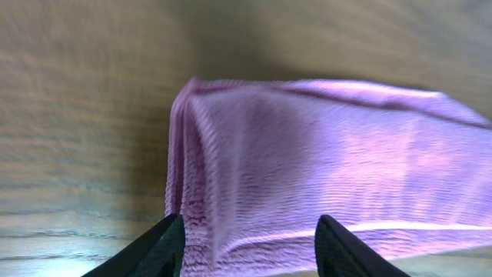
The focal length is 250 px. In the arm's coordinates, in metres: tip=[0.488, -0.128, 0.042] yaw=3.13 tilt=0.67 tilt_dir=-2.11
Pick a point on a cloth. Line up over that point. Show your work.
Cloth: at (364, 152)
Going straight down, the gripper lands at: (220, 211)
Offset right in the image ≈ 0.098 m
Offset up in the image ≈ 0.033 m
Image right, in the arm's axes = (cos(yaw), sin(yaw)) = (cos(3.13), sin(3.13)) = (-1.000, 0.012)
Image up, in the arm's axes = (-sin(yaw), cos(yaw)) = (-0.012, -1.000)
Move = offset right · image right + offset up · image up = 0.098 · (-1.000, 0.012) + 0.033 · (-0.012, -1.000) = (-0.098, -0.032) m
New position = tip + move = (0.488, -0.128) + (-0.098, -0.032) = (0.390, -0.160) m
Distance to move = √((-0.098)² + (-0.032)²) = 0.103 m
Lined up already (within 0.02 m)? 0.103 ≥ 0.02, so no
